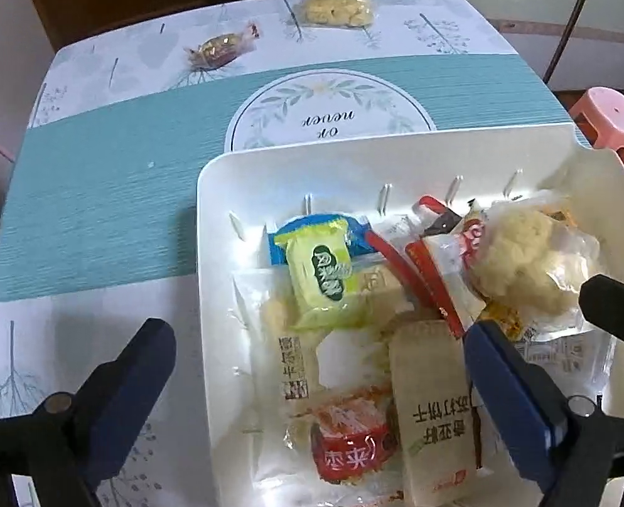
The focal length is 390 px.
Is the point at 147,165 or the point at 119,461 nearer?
the point at 119,461

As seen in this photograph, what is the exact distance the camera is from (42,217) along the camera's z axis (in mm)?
314

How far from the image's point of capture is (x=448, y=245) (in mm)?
235

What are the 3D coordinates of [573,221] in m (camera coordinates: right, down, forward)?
(0.210, -0.021, 0.259)

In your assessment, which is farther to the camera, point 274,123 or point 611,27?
point 611,27

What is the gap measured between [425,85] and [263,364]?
1.086 feet

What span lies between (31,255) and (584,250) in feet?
1.488

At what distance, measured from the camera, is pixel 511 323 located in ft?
0.761

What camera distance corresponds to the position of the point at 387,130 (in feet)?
1.157

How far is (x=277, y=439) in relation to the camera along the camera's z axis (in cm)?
21.2

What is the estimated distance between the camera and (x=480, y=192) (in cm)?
30.4

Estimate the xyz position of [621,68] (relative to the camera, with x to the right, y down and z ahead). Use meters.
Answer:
(1.506, -0.854, 1.254)

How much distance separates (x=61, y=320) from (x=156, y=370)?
23.6 centimetres

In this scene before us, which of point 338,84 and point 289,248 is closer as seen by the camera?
point 289,248

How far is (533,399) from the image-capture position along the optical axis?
0.074 metres

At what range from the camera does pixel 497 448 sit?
0.650 ft

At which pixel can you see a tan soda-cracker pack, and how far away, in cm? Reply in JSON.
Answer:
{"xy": [435, 415], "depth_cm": 20.1}

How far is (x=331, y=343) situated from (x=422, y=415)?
0.232 ft
